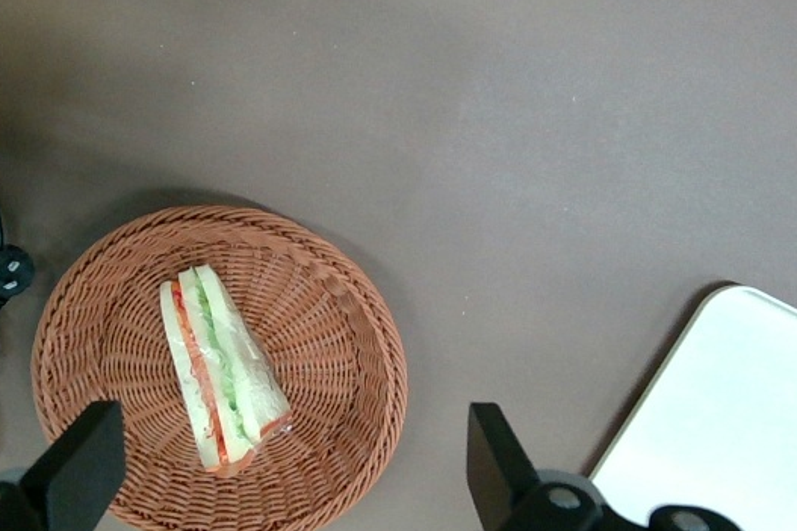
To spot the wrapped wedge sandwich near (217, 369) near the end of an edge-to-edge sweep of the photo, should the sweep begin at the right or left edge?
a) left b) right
b)
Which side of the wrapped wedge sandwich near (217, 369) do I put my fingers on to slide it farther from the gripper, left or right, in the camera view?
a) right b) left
a)
